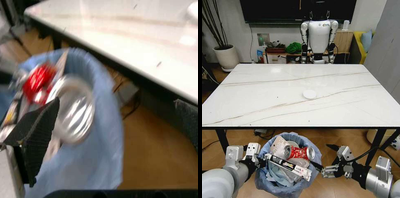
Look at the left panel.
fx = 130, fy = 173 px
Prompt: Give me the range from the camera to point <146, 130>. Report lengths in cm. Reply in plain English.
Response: In camera coordinates, point <146, 130> has a depth of 108.1 cm.

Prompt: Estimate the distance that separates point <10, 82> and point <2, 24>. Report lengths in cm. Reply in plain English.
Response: Straight-line distance, point <10, 82> to point <2, 24>: 8.1 cm.

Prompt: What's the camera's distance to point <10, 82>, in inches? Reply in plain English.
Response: Point <10, 82> has a depth from the camera of 10.6 in.

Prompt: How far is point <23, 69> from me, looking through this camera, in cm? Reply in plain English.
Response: The distance between the lens and point <23, 69> is 28.4 cm.

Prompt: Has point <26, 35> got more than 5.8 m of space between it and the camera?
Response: No.

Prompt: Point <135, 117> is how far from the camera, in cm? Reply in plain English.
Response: The z-distance from the camera to point <135, 117> is 117.0 cm.

